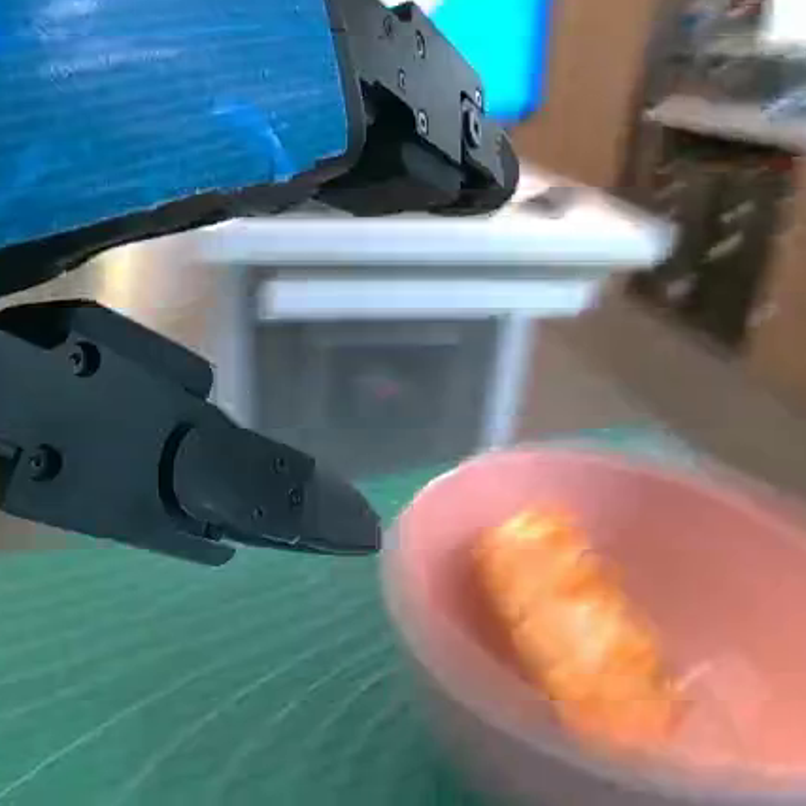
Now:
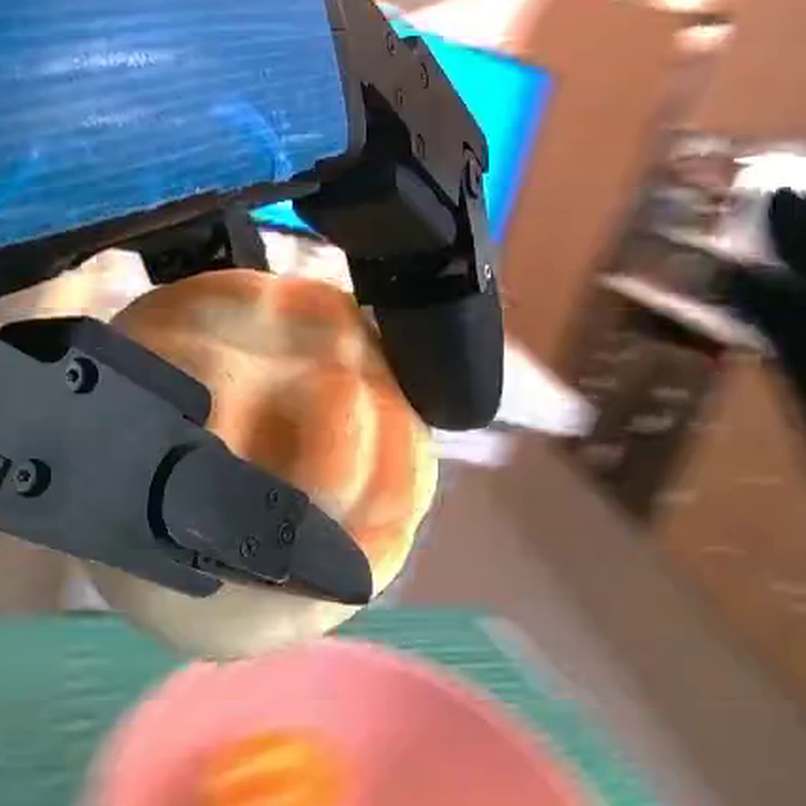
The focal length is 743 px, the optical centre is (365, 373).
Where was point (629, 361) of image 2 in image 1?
[685, 191]
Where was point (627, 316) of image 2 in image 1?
[673, 149]
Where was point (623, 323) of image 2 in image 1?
[671, 157]
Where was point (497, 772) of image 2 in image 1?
[715, 516]
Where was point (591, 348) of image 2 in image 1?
[644, 188]
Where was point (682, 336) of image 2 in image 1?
[738, 152]
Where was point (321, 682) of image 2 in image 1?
[538, 474]
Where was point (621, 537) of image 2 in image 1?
[714, 367]
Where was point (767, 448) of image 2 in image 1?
out of view
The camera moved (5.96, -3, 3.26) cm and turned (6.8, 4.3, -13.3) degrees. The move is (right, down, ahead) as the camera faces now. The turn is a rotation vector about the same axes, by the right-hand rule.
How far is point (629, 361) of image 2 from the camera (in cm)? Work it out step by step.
In image 1: (685, 191)
Lens distortion: small
With the camera's turn undone = (685, 191) rotated by (-6.8, -4.3, 13.3) degrees = (638, 354)
Parallax in x = 638 - 629 = 9 px, too small to triangulate
Depth by eye ~ 288.0 cm
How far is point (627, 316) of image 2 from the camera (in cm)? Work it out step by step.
In image 1: (673, 149)
Lens distortion: small
With the camera's turn undone = (673, 149) rotated by (-6.8, -4.3, 13.3) degrees = (635, 312)
Parallax in x = 635 - 627 = 8 px, too small to triangulate
Depth by eye ~ 295.6 cm
